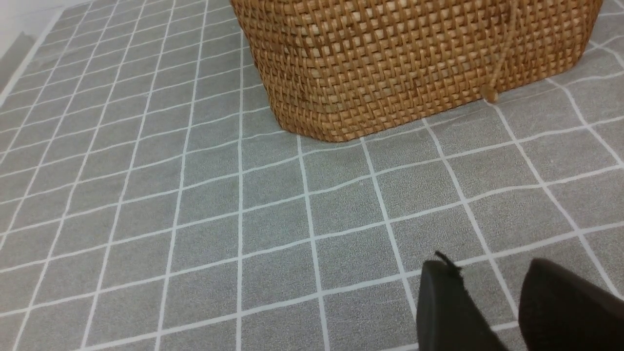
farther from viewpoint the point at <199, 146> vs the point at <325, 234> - The point at <199, 146>.
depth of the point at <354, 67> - 29.5 cm.
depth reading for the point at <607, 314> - 9.0 cm.
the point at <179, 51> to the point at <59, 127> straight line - 15.5 cm.
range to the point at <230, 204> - 31.5 cm.
